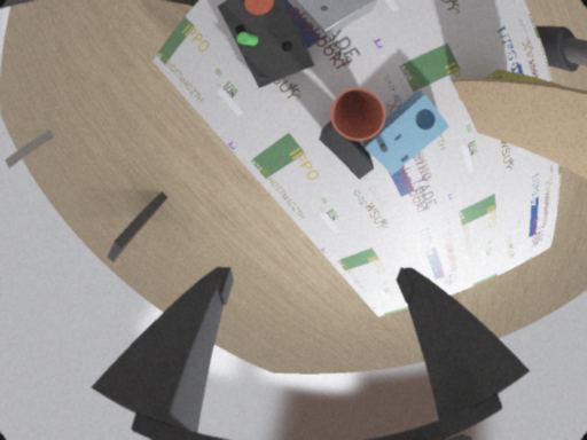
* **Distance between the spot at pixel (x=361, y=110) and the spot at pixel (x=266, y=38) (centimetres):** 17.7
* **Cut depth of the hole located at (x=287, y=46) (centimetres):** 1.9
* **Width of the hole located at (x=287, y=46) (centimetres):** 1.6
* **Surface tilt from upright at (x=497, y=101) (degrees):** 15
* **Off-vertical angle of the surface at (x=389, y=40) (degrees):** 90
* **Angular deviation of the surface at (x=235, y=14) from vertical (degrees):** 90
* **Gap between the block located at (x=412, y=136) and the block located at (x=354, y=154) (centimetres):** 0.6
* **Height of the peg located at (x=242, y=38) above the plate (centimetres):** 3.7
